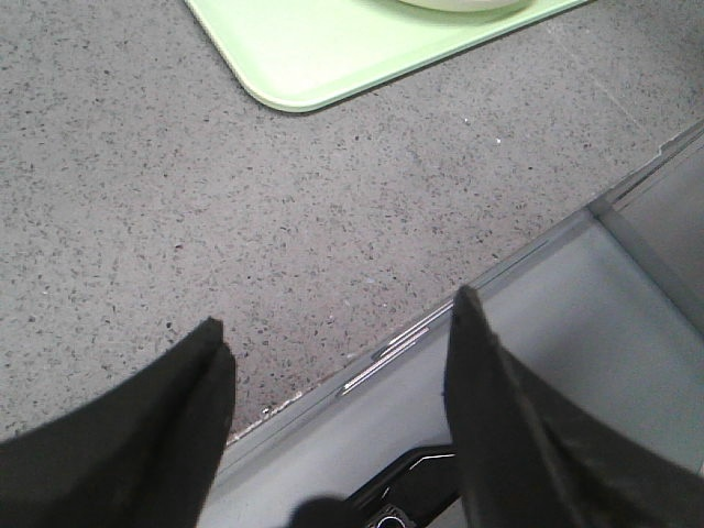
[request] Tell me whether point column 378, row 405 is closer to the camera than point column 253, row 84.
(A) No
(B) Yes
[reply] A
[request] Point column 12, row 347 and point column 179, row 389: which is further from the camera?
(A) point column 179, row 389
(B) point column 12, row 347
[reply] B
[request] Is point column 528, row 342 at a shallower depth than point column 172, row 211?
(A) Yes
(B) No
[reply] B
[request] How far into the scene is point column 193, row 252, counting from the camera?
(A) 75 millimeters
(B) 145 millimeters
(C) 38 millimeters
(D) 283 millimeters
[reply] D
